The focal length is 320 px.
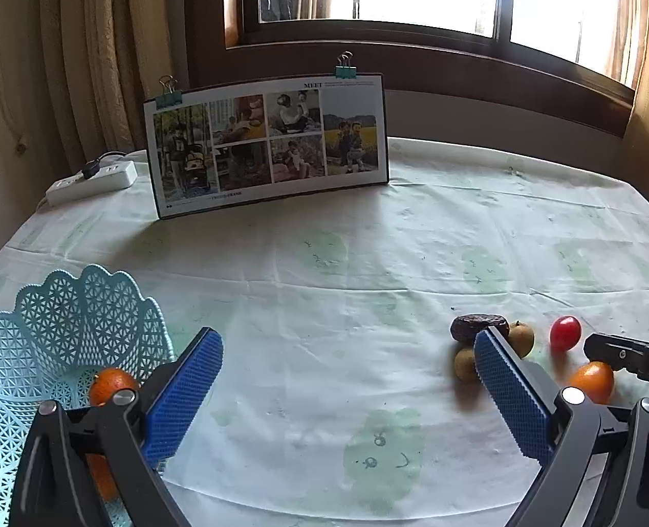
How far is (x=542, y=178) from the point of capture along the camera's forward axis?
1.369 feet

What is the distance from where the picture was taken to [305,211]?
34.6cm

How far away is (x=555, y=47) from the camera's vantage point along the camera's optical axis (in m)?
0.577

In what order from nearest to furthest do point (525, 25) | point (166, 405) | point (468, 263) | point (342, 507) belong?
1. point (166, 405)
2. point (342, 507)
3. point (468, 263)
4. point (525, 25)

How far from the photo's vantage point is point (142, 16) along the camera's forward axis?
0.455 meters

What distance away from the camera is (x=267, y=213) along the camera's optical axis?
34.5 centimetres

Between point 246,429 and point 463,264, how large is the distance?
0.757 feet

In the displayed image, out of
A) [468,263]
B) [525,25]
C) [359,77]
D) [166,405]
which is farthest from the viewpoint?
[525,25]

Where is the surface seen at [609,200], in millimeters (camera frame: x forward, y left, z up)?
(377, -501, 102)

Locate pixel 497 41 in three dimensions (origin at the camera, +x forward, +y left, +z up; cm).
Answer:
(60.1, -46.3, 60.0)

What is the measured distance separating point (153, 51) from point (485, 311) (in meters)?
0.812

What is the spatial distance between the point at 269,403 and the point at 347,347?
0.221 feet

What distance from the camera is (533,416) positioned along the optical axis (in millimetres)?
63

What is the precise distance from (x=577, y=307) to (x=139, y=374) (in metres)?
0.366

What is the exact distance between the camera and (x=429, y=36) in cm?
63.4

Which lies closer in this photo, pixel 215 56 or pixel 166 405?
pixel 166 405

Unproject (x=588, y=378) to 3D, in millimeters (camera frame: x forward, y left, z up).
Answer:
(144, -172, -81)

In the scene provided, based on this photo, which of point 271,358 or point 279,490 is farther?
point 271,358

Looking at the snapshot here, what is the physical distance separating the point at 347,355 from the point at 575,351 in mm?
189

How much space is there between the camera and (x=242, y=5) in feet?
2.008

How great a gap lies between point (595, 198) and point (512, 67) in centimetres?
41.4

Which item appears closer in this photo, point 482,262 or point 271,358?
point 271,358

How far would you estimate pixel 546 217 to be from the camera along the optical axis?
335 millimetres
